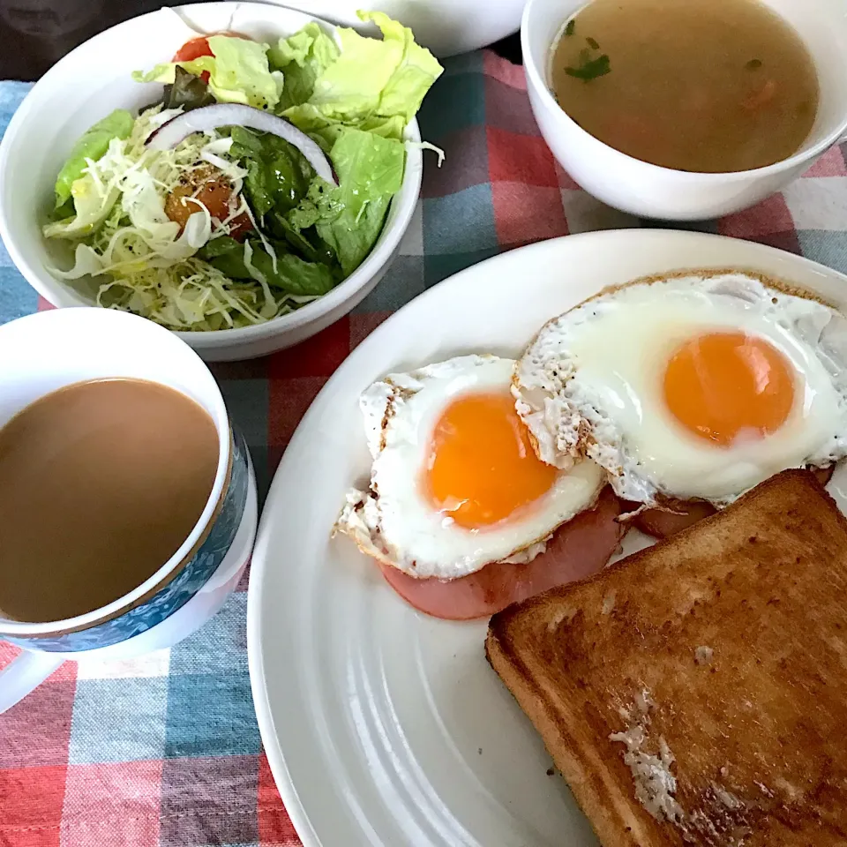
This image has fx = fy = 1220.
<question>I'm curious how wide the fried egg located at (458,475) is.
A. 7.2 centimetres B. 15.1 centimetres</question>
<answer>A</answer>
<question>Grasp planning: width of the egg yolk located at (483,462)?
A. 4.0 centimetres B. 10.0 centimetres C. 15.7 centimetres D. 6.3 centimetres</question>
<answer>A</answer>
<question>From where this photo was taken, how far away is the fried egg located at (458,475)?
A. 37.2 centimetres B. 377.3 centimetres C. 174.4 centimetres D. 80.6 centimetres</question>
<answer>A</answer>
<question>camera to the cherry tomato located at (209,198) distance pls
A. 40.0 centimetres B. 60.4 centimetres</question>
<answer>A</answer>
